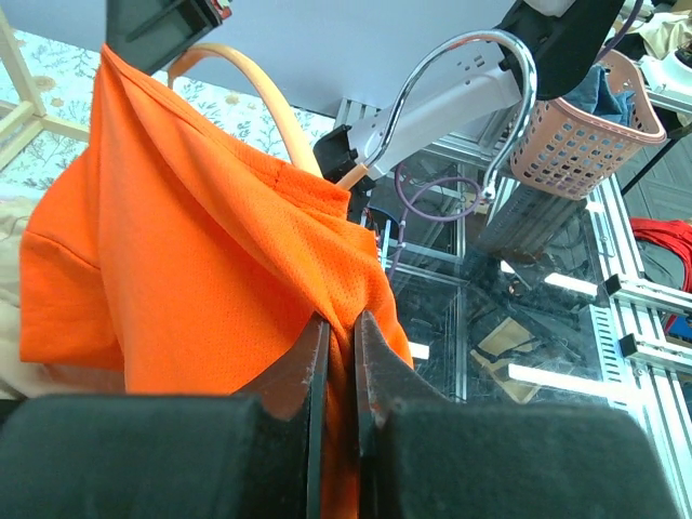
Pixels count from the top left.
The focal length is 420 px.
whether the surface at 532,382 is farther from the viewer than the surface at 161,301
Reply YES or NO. YES.
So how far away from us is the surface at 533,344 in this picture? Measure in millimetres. About 605 millimeters.
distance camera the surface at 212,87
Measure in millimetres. It's 774 millimeters away.
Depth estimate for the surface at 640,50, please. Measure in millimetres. It's about 1238 millimeters away.
